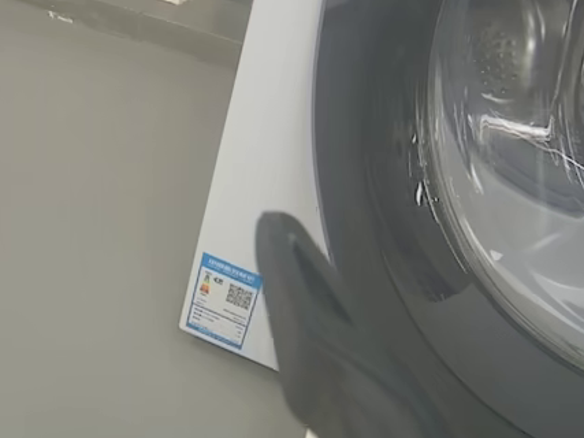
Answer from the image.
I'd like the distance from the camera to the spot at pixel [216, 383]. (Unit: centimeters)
Approximately 71.8 centimeters.

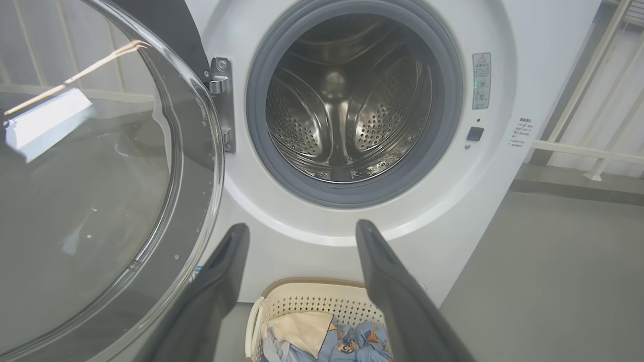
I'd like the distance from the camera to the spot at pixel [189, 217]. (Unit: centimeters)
Approximately 29.3 centimeters.

